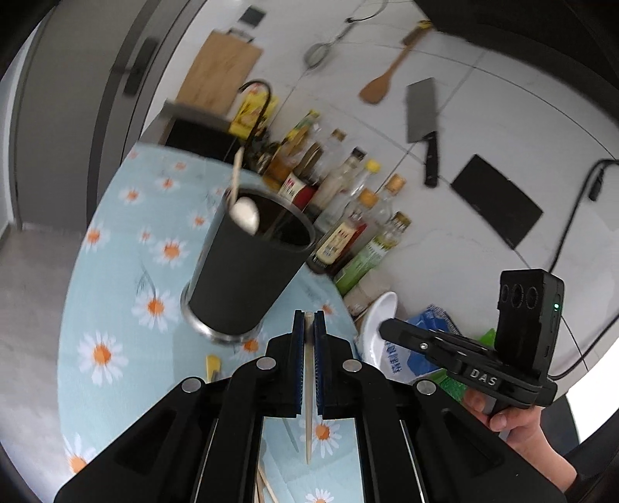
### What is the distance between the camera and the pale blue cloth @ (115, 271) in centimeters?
23.9 centimetres.

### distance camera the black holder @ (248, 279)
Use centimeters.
21.7 centimetres.

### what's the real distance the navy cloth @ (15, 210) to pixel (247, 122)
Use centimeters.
No navy cloth visible.

